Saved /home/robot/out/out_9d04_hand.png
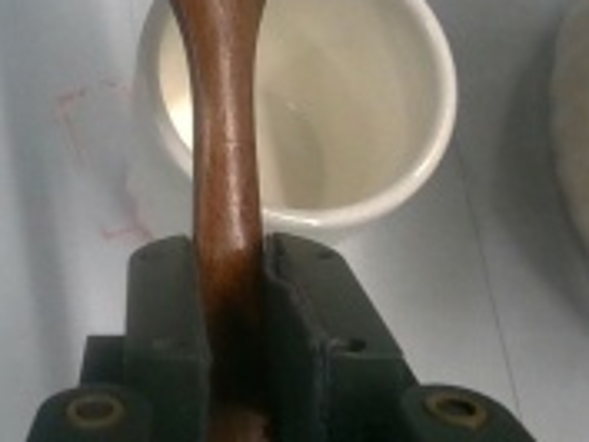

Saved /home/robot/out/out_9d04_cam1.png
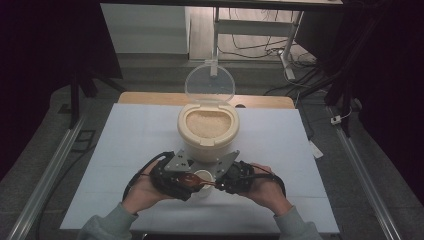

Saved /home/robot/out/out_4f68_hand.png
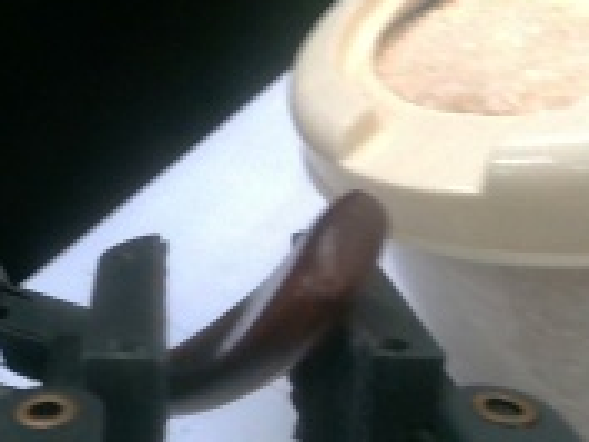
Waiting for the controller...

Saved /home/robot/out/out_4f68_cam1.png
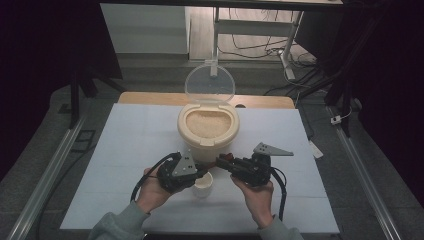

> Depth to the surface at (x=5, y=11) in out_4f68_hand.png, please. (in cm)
About 108cm
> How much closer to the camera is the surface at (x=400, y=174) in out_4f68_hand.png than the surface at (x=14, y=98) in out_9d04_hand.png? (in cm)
3cm
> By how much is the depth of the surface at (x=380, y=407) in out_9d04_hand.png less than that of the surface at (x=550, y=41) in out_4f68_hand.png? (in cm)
16cm
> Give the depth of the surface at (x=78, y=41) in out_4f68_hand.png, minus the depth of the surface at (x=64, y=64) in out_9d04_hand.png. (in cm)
96cm
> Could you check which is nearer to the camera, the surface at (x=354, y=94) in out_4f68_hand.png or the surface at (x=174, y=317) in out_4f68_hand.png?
The surface at (x=354, y=94) in out_4f68_hand.png
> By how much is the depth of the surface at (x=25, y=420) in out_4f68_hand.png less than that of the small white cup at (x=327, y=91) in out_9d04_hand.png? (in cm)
13cm
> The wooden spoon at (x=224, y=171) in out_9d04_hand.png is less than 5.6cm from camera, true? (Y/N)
N
